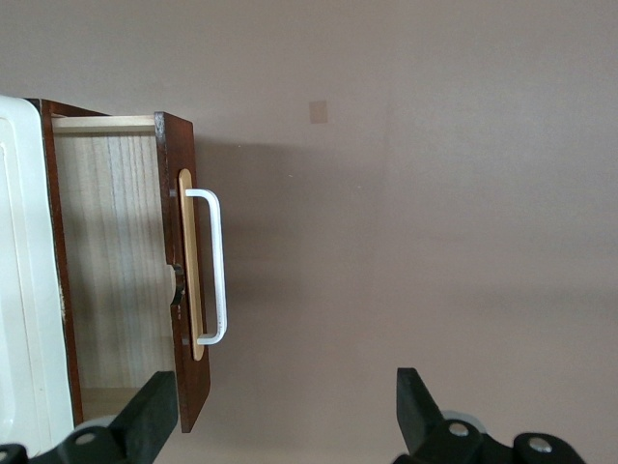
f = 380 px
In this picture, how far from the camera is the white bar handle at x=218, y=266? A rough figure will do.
approx. 40 centimetres
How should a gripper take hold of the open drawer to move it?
Grip the handle and push or pull gently.
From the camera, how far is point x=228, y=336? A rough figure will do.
approx. 57 centimetres
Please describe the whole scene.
A small dark brown wooden drawer stands open on the left, with a white handle on its front and a pale wood interior that looks empty. A white object sits beside it at the left edge, and the plain beige surface around it is mostly bare. Two black gripper fingers reach in from the bottom of the view.
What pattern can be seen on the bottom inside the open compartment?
It has a pale wood grain with fine streaks running along it.
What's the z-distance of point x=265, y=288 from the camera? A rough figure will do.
approx. 56 centimetres
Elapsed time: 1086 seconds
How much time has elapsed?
The elapsed time is 1086 seconds.
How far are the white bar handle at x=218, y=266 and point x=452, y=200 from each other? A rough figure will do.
approx. 33 centimetres
